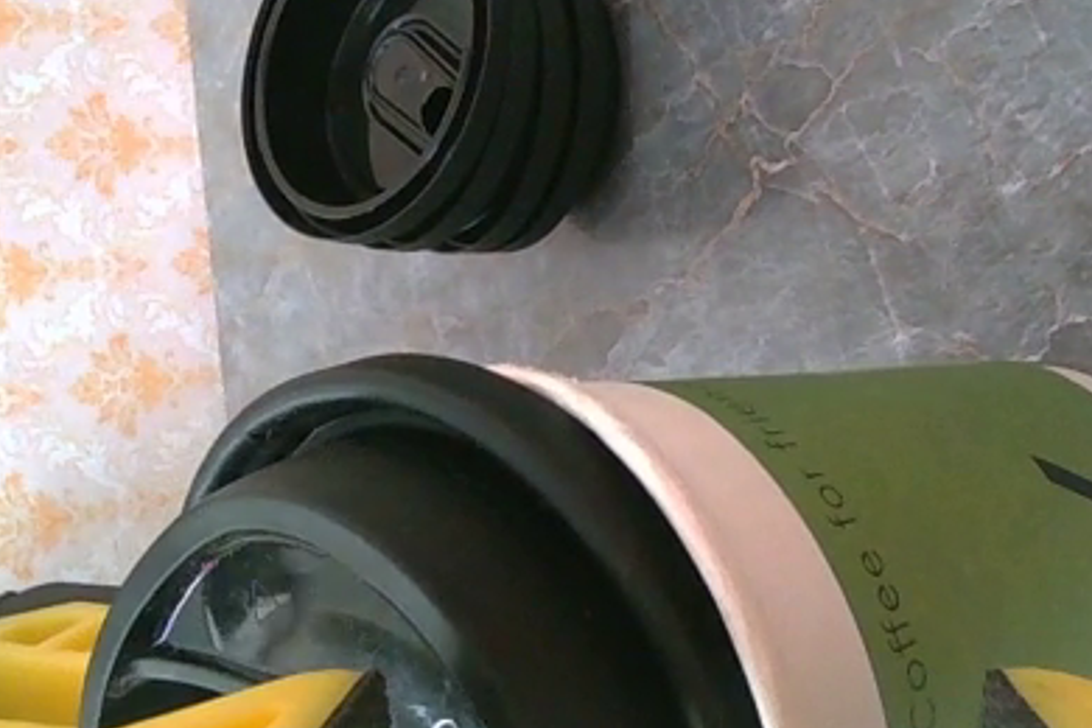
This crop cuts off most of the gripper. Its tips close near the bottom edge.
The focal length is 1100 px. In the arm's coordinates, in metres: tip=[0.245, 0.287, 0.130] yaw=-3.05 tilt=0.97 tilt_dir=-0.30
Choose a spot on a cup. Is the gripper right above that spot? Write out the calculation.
Cup: pixel (950, 567)
Going straight down, the gripper lands at: (761, 689)
Offset right in the image ≈ -0.006 m (measured parallel to the ground, though from here the point appears right of the landing spot)
Offset up in the image ≈ 0.003 m
Image right, in the arm's axes = (cos(yaw), sin(yaw)) = (cos(-3.05), sin(-3.05)) = (-0.996, -0.091)
Image up, in the arm's axes = (-sin(yaw), cos(yaw)) = (0.091, -0.996)
Move = offset right × image right + offset up × image up = -0.006 × (-0.996, -0.091) + 0.003 × (0.091, -0.996) = (0.006, -0.002) m
Target = tip + move = (0.245, 0.287) + (0.006, -0.002) = (0.251, 0.285) m
Length of the move = √(0.006² + (-0.002)²) = 0.006 m
Lined up (within 0.02 m)? 0.006 < 0.02, so yes
